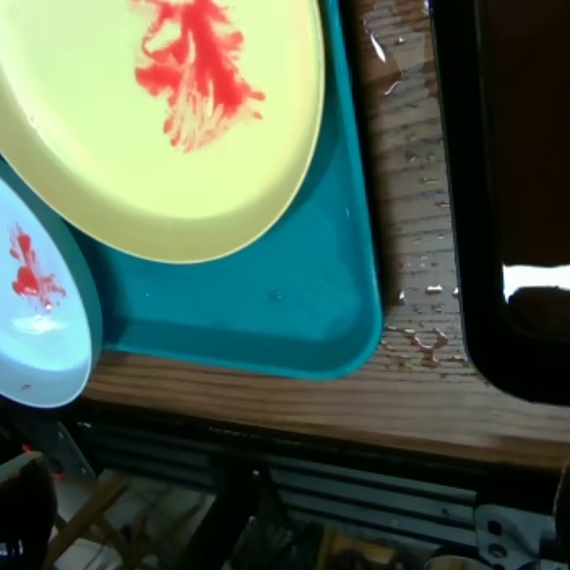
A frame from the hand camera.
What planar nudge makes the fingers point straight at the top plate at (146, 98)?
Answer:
left: 0.069 metres, up: 0.052 metres
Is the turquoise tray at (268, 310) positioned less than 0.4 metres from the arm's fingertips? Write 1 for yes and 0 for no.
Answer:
1
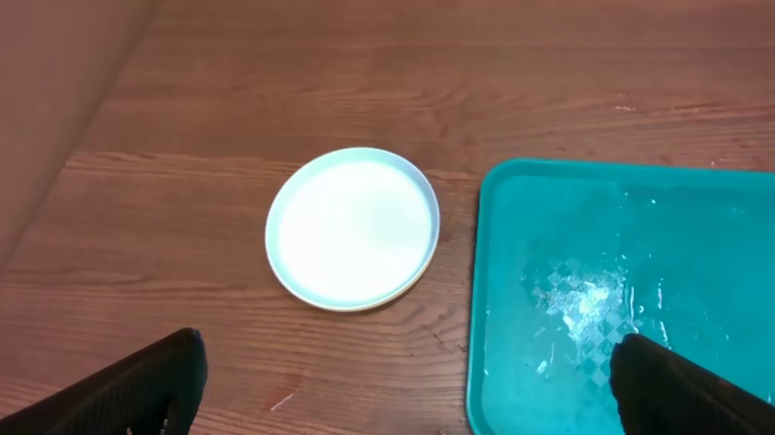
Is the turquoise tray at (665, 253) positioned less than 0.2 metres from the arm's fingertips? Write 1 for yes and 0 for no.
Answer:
0
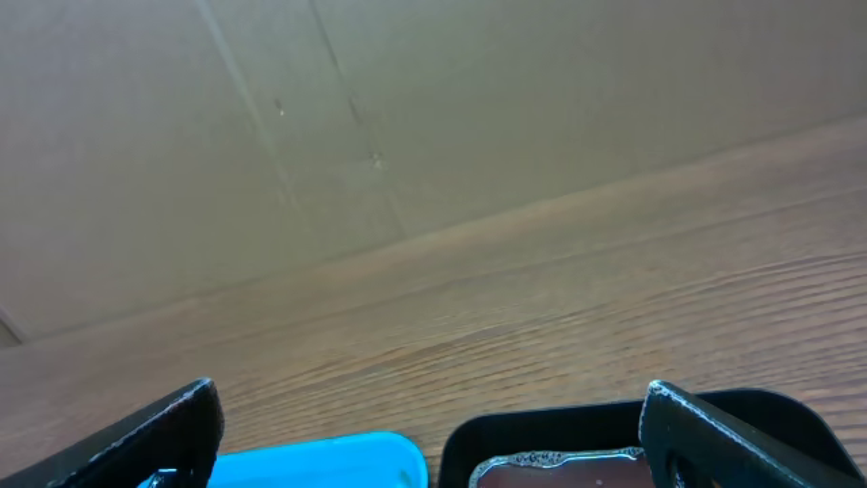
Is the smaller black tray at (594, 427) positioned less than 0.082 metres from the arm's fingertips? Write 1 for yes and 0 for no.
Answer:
0
